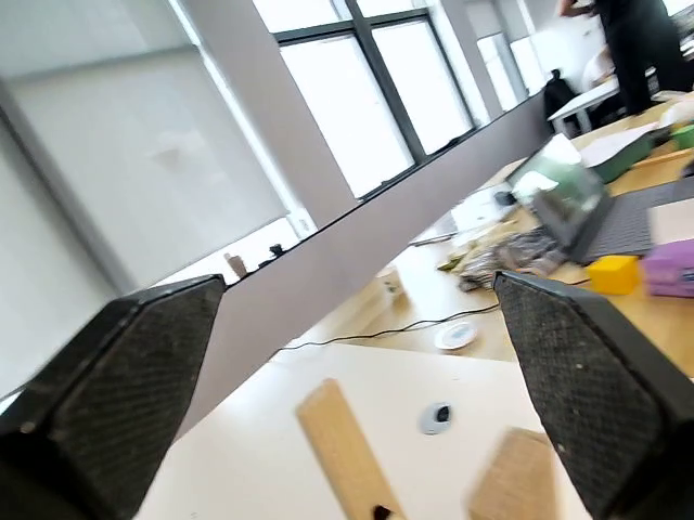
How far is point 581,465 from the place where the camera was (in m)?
0.065

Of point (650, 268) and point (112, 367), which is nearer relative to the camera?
point (112, 367)

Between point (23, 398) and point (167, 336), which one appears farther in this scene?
point (167, 336)

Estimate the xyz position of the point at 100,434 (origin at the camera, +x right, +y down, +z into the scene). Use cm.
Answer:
(-4.3, 2.8, 5.6)

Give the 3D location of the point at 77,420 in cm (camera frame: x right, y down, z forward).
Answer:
(-4.4, 2.4, 5.2)

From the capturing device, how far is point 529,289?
8.0 cm

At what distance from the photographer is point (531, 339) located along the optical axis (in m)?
0.080

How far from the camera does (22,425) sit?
45 millimetres

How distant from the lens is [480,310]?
689 mm

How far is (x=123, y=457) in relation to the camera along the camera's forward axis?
6.0cm

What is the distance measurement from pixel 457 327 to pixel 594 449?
25.49 inches

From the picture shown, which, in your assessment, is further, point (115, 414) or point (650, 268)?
point (650, 268)

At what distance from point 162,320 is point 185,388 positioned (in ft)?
0.064

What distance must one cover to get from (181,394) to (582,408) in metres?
0.085

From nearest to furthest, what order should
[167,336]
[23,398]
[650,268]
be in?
1. [23,398]
2. [167,336]
3. [650,268]

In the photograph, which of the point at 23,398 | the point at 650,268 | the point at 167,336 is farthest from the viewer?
the point at 650,268

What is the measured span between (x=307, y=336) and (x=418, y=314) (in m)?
0.394

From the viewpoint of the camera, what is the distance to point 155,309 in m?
0.067

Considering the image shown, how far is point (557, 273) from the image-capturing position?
0.662m

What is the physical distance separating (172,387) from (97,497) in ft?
0.072

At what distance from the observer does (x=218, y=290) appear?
93 mm

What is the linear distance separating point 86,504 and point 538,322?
9.5 centimetres

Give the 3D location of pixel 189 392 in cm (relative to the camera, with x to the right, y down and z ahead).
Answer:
(-4.0, 2.9, 7.9)
